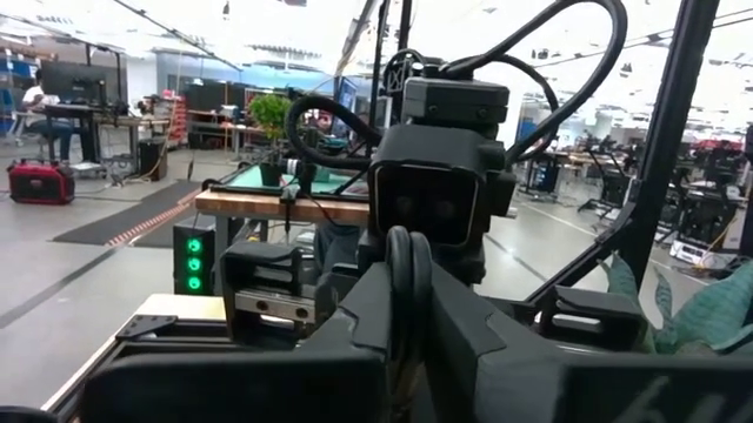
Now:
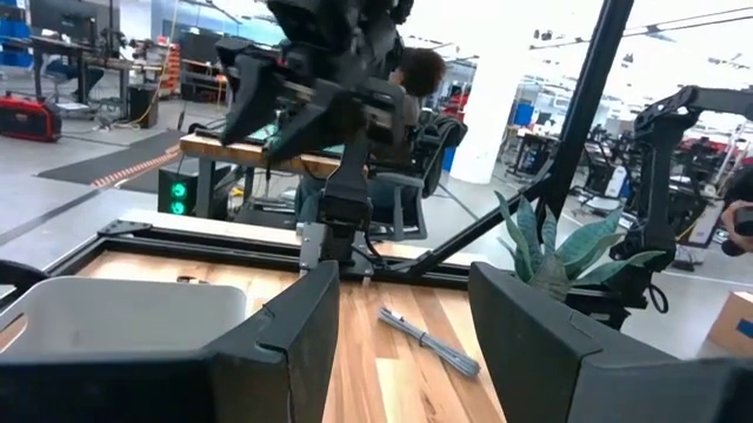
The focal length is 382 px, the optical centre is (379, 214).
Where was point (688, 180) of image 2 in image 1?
[713, 185]
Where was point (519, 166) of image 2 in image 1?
[530, 184]
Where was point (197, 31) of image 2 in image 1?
[200, 82]
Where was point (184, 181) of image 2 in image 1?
[199, 236]
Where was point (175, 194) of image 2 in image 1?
[191, 250]
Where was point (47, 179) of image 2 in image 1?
[62, 243]
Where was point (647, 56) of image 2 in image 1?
[649, 66]
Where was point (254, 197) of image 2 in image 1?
[270, 243]
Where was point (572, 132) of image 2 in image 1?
[651, 170]
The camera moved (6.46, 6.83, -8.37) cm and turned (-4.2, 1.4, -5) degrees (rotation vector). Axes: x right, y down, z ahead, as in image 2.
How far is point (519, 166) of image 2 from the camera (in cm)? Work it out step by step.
In image 1: (530, 184)
Lens distortion: small
With the camera's turn undone = (530, 184) rotated by (4.2, -1.4, 5) degrees = (524, 169)
Disparity in x = 524 − 519 = 5 px, too small to triangulate
Depth by eye ≈ 536.1 cm
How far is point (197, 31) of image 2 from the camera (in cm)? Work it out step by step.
In image 1: (200, 82)
Lens distortion: small
With the camera's turn undone = (200, 82) rotated by (4.2, -1.4, 5) degrees = (197, 32)
Disparity in y = 32 − 31 = 1 px, too small to triangulate
Depth by eye ≈ 469.8 cm
